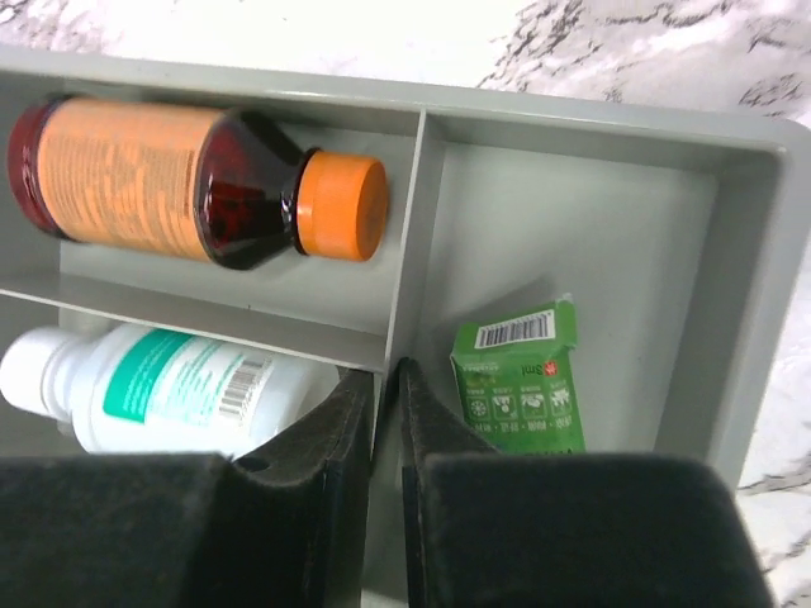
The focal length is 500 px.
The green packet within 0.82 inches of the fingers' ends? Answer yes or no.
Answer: No.
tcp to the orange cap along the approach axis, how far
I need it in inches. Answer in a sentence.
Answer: That'd be 0.8 inches.
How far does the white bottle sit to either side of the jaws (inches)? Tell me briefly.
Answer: Should be 2.7 inches left.
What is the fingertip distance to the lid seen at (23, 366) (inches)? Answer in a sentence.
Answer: That's about 4.3 inches.
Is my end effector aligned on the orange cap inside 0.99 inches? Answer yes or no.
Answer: No.
